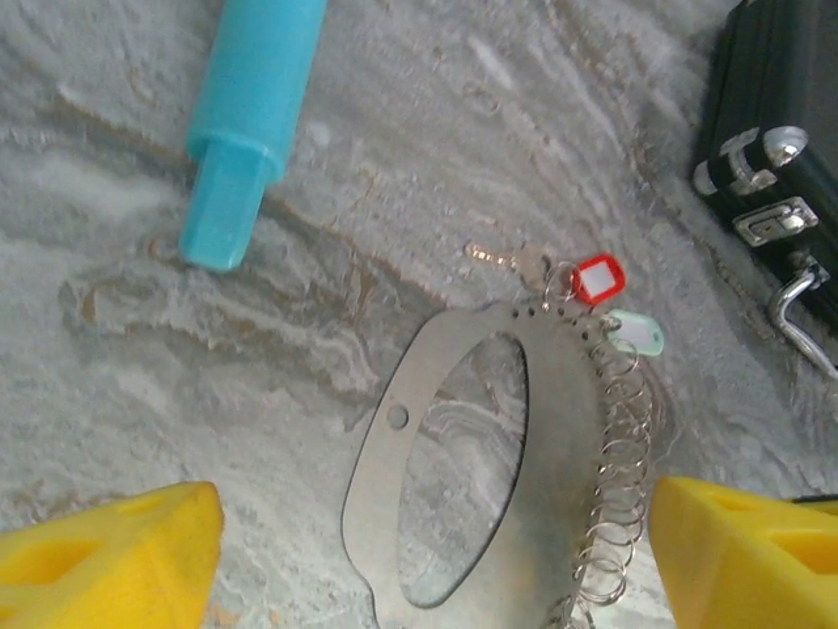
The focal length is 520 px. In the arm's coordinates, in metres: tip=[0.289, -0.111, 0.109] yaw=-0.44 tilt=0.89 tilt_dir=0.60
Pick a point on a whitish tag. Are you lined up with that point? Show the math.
Whitish tag: at (638, 334)
Going straight down, the gripper lands at: (284, 489)
Offset right in the picture: about 0.184 m
Offset up in the picture: about 0.076 m
Picture right, in the arm's axes = (cos(yaw), sin(yaw)) = (cos(-0.44), sin(-0.44)) = (0.905, -0.426)
Picture up, in the arm's axes = (-sin(yaw), cos(yaw)) = (0.426, 0.905)
Move = offset right * picture right + offset up * picture up = 0.184 * (0.905, -0.426) + 0.076 * (0.426, 0.905) = (0.199, -0.010) m
New position = tip + move = (0.289, -0.111) + (0.199, -0.010) = (0.488, -0.121) m
Length of the move = sqrt(0.199^2 + (-0.010)^2) = 0.199 m
Lined up (within 0.02 m)? 0.199 >= 0.02, so no
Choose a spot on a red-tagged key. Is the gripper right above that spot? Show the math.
Red-tagged key: at (596, 278)
Going straight down, the gripper lands at: (284, 489)
Offset right in the picture: about 0.152 m
Offset up in the picture: about 0.102 m
Picture right, in the arm's axes = (cos(yaw), sin(yaw)) = (cos(-0.44), sin(-0.44)) = (0.905, -0.426)
Picture up, in the arm's axes = (-sin(yaw), cos(yaw)) = (0.426, 0.905)
Move = offset right * picture right + offset up * picture up = 0.152 * (0.905, -0.426) + 0.102 * (0.426, 0.905) = (0.181, 0.028) m
New position = tip + move = (0.289, -0.111) + (0.181, 0.028) = (0.470, -0.083) m
Length of the move = sqrt(0.181^2 + 0.028^2) = 0.183 m
Lined up (within 0.02 m)? 0.183 >= 0.02, so no
